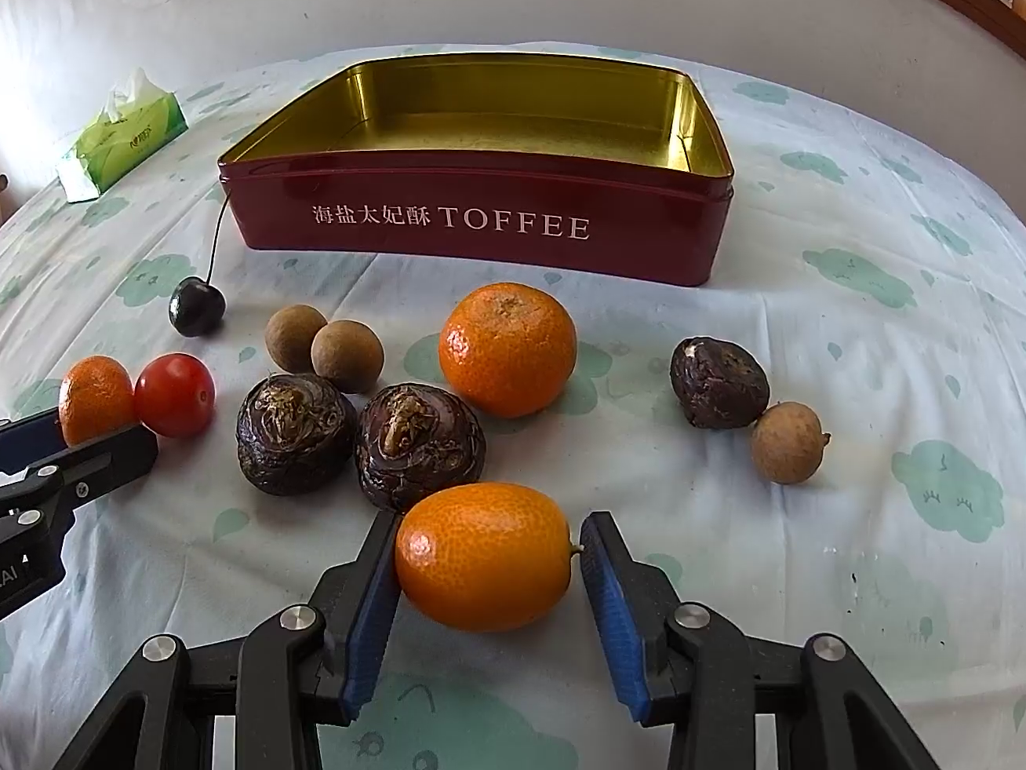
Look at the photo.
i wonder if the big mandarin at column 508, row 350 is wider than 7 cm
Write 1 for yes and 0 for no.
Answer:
0
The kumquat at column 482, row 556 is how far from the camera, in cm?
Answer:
9.4 cm from the camera.
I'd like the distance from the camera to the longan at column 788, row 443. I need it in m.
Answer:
Roughly 0.119 m from the viewpoint.
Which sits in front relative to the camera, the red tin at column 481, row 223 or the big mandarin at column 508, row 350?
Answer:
I'd say the big mandarin.
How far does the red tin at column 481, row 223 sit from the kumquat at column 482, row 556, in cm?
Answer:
My estimate is 13.4 cm.
